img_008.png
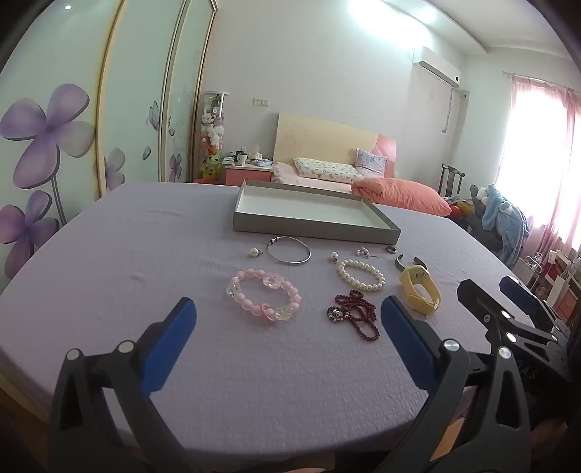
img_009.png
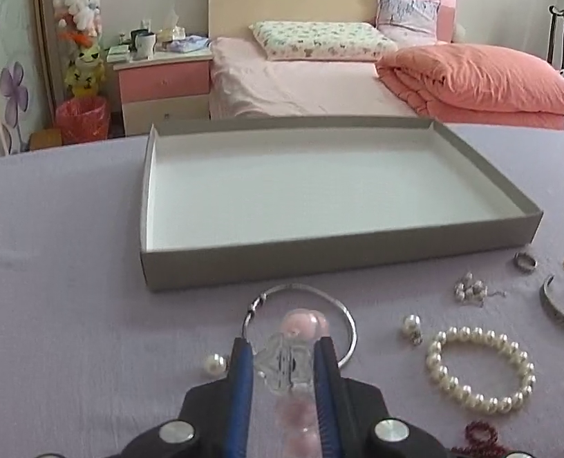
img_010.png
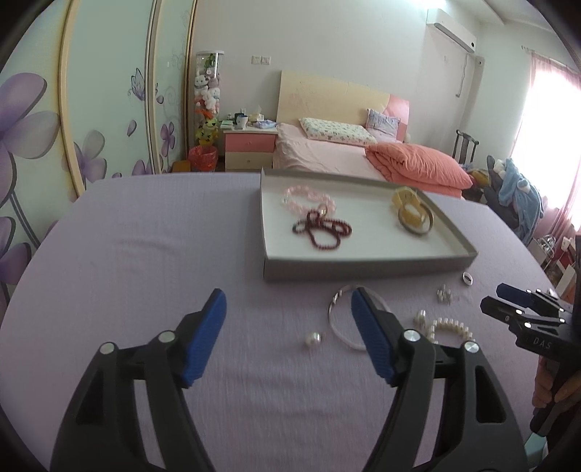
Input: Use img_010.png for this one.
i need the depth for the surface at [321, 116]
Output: Its depth is about 197 cm.
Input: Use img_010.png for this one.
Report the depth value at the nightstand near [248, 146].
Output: Close to 181 cm.
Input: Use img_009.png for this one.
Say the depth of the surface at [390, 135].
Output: I'd say 48 cm.
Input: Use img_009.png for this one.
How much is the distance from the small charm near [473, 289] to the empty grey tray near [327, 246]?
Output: Best guess: 12 cm.
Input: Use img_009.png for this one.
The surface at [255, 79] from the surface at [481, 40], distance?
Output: My estimate is 190 cm.
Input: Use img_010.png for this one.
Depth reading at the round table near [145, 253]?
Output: Approximately 22 cm.
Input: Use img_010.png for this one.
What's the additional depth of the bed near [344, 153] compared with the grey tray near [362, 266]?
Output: Roughly 135 cm.
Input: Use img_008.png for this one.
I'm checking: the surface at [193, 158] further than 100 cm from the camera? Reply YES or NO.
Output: YES
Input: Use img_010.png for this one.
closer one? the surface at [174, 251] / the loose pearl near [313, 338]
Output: The loose pearl near [313, 338] is in front.
